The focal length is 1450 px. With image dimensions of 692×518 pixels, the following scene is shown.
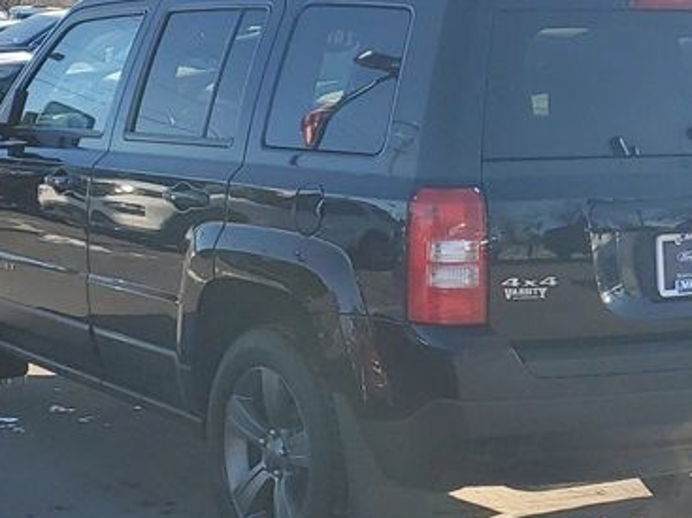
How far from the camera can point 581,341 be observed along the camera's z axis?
4.08 metres

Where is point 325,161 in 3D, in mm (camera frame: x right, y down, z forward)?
(-62, -297, 4413)

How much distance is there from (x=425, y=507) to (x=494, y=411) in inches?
22.3

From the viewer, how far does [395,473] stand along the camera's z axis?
4.14 meters

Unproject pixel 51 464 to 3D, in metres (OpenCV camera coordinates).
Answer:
(-1.20, 0.84, 6.01)

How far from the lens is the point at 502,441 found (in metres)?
4.00

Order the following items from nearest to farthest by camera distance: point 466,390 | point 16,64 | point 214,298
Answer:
point 466,390, point 214,298, point 16,64

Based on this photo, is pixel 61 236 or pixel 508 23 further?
pixel 61 236

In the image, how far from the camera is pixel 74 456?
6126mm

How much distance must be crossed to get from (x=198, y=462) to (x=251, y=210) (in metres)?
1.78

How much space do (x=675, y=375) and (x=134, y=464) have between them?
2670 millimetres

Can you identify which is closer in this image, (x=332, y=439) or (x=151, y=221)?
(x=332, y=439)

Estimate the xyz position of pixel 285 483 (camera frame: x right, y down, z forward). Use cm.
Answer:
(-19, 72, 467)

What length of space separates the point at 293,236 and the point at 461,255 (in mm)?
666

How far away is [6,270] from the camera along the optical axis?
20.5 ft

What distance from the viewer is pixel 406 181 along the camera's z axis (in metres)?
4.04

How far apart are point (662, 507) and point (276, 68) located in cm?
221

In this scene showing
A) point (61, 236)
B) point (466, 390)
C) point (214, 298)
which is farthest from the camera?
point (61, 236)

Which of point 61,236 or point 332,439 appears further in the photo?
point 61,236

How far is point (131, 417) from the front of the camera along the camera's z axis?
677 cm

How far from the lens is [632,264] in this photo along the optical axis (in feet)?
13.6

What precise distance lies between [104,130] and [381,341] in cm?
200

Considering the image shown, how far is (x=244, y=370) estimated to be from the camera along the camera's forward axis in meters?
4.73
